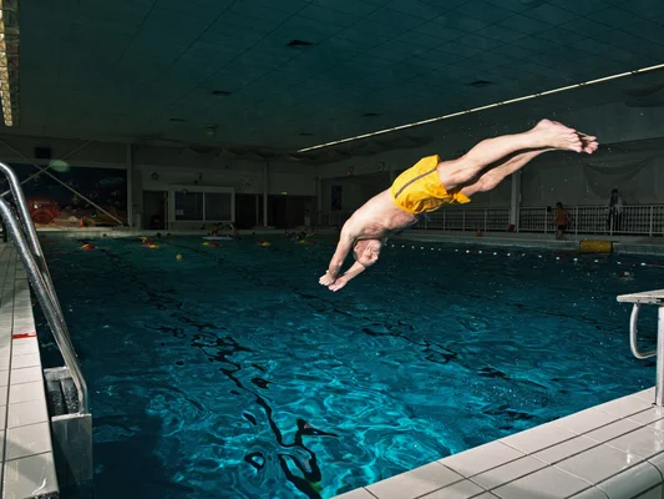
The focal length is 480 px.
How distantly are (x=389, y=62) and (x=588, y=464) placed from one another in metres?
9.01

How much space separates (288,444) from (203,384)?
46.8 inches

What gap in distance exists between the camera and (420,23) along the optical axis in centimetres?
757

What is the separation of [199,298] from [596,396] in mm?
5466

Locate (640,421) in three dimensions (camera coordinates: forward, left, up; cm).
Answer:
(222, -145, -80)

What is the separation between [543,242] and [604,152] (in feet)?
14.6

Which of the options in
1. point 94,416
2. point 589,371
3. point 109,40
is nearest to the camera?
point 94,416

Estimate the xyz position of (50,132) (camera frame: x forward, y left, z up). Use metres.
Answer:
(18.51, 10.65, 4.41)

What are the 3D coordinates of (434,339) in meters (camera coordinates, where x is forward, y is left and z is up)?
(5.06, -1.08, -0.95)

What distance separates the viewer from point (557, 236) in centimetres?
1460

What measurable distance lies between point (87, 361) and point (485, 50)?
26.6ft

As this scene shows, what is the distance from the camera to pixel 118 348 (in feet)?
15.4

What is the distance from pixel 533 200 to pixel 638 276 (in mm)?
10615

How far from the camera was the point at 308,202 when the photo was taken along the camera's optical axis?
90.2 feet

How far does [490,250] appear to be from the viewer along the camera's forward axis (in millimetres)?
14595

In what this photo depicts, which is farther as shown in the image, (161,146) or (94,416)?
(161,146)

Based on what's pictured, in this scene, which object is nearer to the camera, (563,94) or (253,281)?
(253,281)

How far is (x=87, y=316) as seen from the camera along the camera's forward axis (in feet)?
19.4

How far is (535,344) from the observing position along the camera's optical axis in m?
4.84

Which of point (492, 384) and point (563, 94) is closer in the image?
point (492, 384)

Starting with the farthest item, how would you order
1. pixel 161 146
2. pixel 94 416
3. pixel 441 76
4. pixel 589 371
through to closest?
pixel 161 146, pixel 441 76, pixel 589 371, pixel 94 416

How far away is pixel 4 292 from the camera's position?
5.73 metres

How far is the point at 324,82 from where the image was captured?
438 inches
